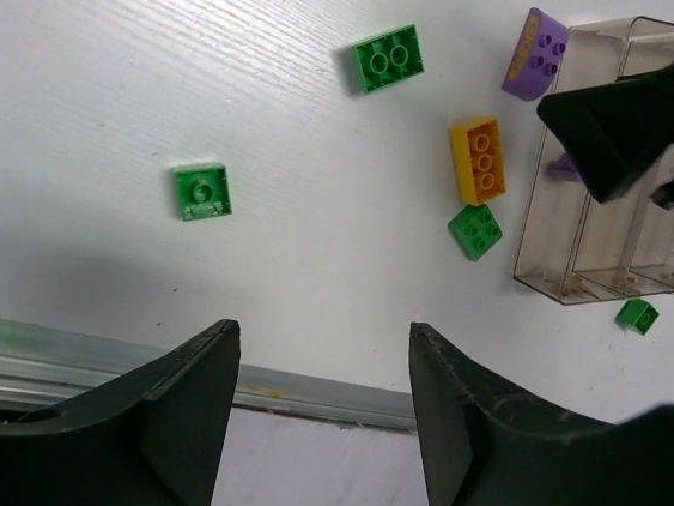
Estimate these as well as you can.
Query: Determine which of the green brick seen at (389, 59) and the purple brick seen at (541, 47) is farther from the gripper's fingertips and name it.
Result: the purple brick
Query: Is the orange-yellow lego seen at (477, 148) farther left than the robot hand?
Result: no
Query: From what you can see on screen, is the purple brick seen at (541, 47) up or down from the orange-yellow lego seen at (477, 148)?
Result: up
